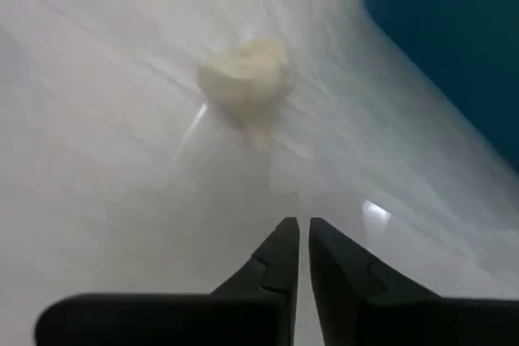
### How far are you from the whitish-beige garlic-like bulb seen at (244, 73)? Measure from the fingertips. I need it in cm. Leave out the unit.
7

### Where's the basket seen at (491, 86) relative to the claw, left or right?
right

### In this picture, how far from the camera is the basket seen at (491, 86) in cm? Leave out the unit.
11

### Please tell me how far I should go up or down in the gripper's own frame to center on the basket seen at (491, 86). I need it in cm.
up by 5

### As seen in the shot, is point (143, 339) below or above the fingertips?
below

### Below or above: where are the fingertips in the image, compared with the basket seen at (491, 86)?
below

